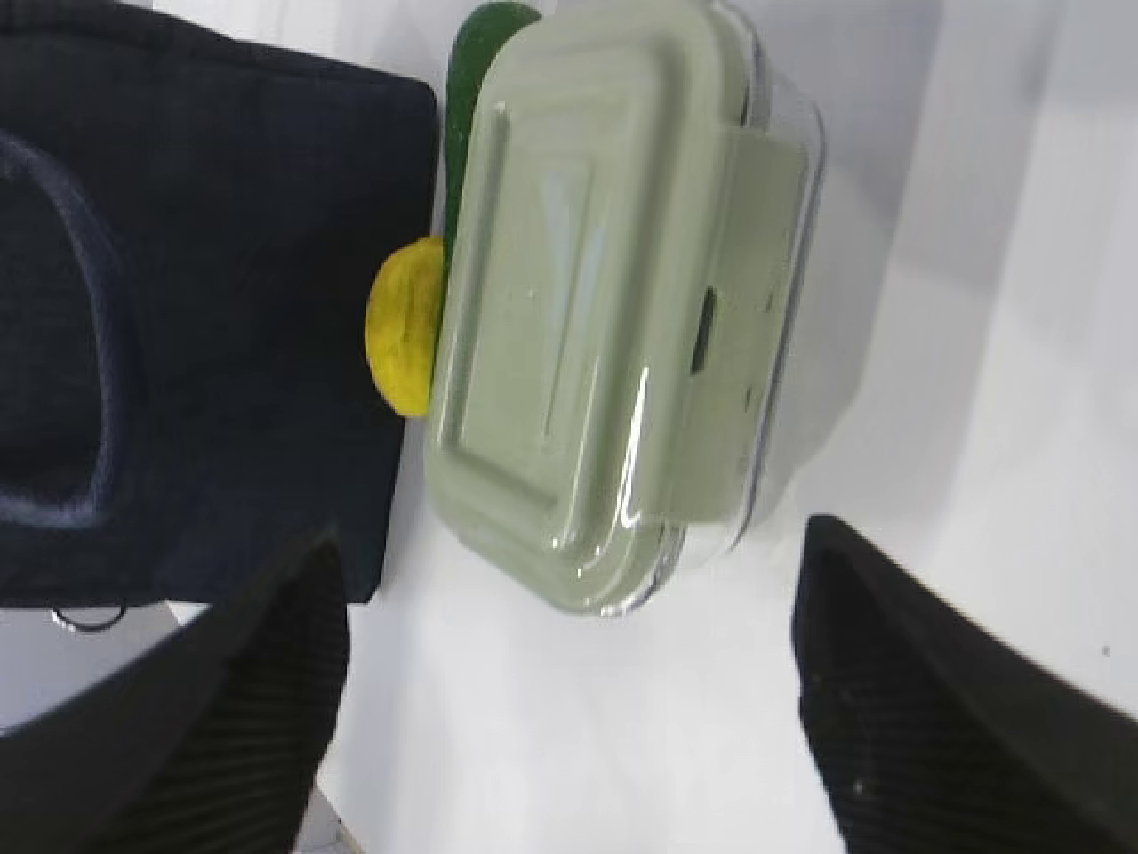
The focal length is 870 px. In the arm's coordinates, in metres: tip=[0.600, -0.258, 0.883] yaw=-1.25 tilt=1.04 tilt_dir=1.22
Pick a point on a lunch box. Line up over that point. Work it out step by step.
Lunch box: pixel (605, 303)
Spot straight below the gripper: (966, 553)
Offset right in the image ≈ -0.046 m
Offset up in the image ≈ 0.055 m
Image right, in the arm's axes = (cos(yaw), sin(yaw)) = (cos(-1.25), sin(-1.25)) = (0.315, -0.949)
Image up, in the arm's axes = (-sin(yaw), cos(yaw)) = (0.949, 0.315)
Move = offset right · image right + offset up · image up = -0.046 · (0.315, -0.949) + 0.055 · (0.949, 0.315) = (0.038, 0.061) m
New position = tip + move = (0.600, -0.258) + (0.038, 0.061) = (0.638, -0.197) m
Distance to move = √(0.038² + 0.061²) = 0.072 m
Lined up already (within 0.02 m)? 0.072 ≥ 0.02, so no
